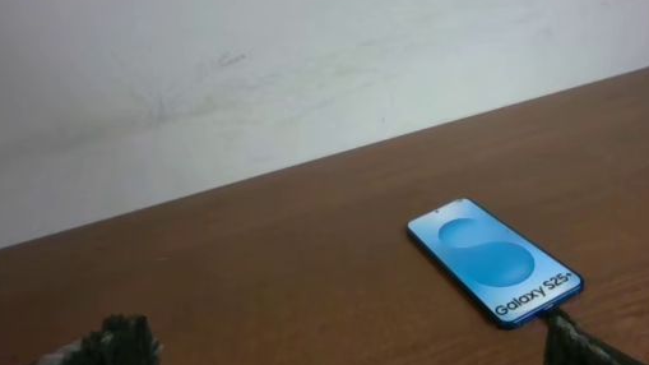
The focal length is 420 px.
distance camera the spot at column 528, row 162
Use cm. Tell me briefly.

Maybe 47.2 cm.

What's the range from the camera to the spot at column 423, row 283 (cm)? Answer in a sentence.

The camera is 34.9 cm from the spot at column 423, row 283.

In three-dimensional space, how far apart are the spot at column 528, row 162 and the spot at column 519, row 151 (cm)? Answer in a sentence.

The distance is about 3.4 cm.

Find the real distance, not the image one, between the spot at column 582, row 14 and the spot at column 636, row 124. Use cm. Tell me briefly.

Best guess: 20.0 cm.

The spot at column 47, row 337 from the spot at column 423, row 283, distance (cm)? Tell me briefly.

Best guess: 37.4 cm.

What distance separates the spot at column 47, row 337 from the camera (cm)? Tell me briefly.

Looks like 42.5 cm.

